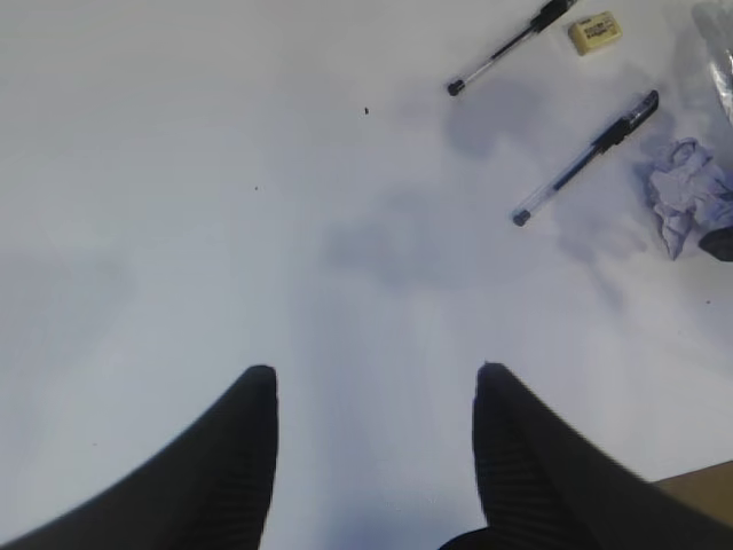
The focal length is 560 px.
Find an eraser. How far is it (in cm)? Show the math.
Pixel: (597, 32)
Edge pixels: (573, 42), (617, 20)
Size in pixels = √((617 − 573)² + (42 − 20)²) = 49 px
True size ≈ 3.7 cm
Depth = focal length × true size / size in pixels = 560 × 3.7 / 49 = 42.3 cm
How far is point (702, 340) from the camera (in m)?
0.39
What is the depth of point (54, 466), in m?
0.29
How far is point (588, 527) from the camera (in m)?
0.07
